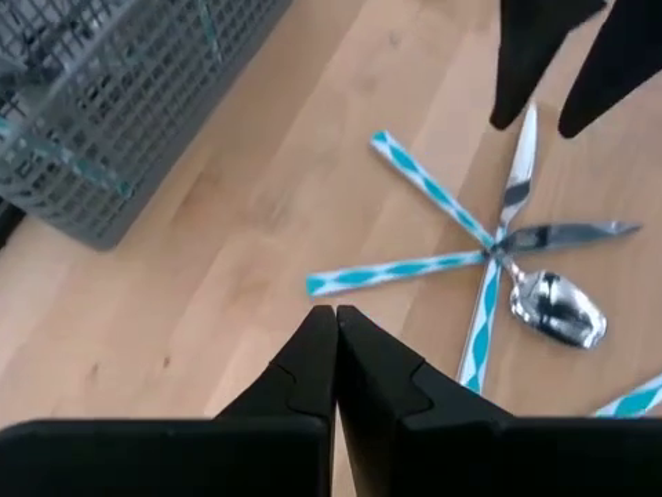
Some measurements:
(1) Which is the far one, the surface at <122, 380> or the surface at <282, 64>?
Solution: The surface at <282, 64>.
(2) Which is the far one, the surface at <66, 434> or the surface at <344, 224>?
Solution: The surface at <344, 224>.
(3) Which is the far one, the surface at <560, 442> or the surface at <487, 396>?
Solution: The surface at <487, 396>.
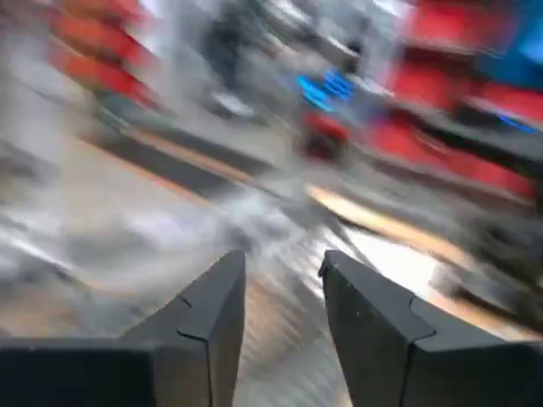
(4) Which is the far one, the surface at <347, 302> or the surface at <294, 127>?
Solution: The surface at <294, 127>.
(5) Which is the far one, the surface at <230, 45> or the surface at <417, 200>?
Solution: The surface at <230, 45>.
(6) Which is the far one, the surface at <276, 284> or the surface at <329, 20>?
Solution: The surface at <329, 20>.
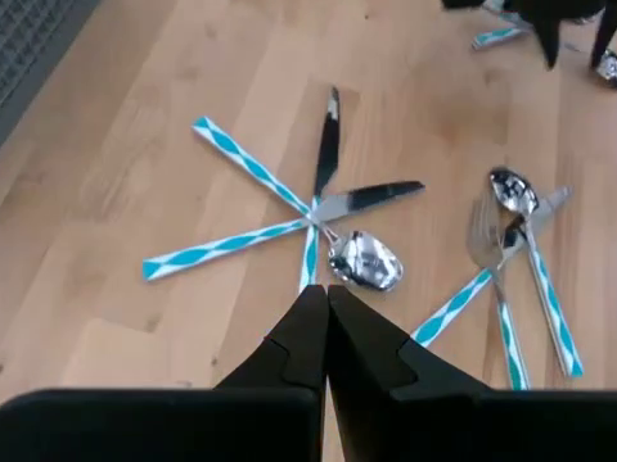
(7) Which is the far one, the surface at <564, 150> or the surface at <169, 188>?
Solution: The surface at <564, 150>.
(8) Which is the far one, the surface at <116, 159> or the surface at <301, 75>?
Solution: The surface at <301, 75>.
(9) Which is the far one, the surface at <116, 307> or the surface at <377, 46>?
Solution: The surface at <377, 46>.
